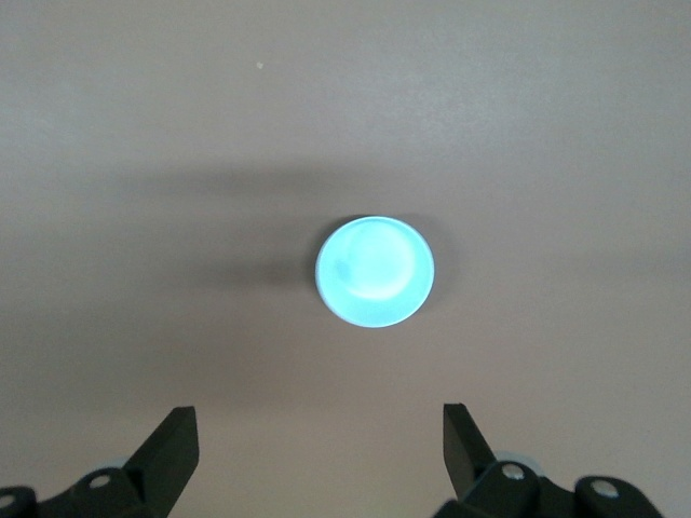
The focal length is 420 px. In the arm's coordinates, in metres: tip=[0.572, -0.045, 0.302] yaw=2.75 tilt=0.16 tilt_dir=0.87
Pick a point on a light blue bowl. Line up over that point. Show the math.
Light blue bowl: at (375, 263)
Going straight down, the gripper lands at: (349, 238)
Error right in the picture ≈ 0.030 m
Error up in the picture ≈ -0.030 m
Picture right, in the arm's axes = (cos(yaw), sin(yaw)) = (cos(2.75), sin(2.75)) = (-0.924, 0.382)
Picture up, in the arm's axes = (-sin(yaw), cos(yaw)) = (-0.382, -0.924)
Move = error right × picture right + error up × picture up = 0.030 × (-0.924, 0.382) + (-0.030) × (-0.382, -0.924) = (-0.016, 0.039) m
Goal = tip + move = (0.572, -0.045) + (-0.016, 0.039) = (0.556, -0.006) m
Distance to move = √((-0.016)² + 0.039²) = 0.042 m
Lined up to begin with (within 0.02 m)? 0.042 ≥ 0.02, so no
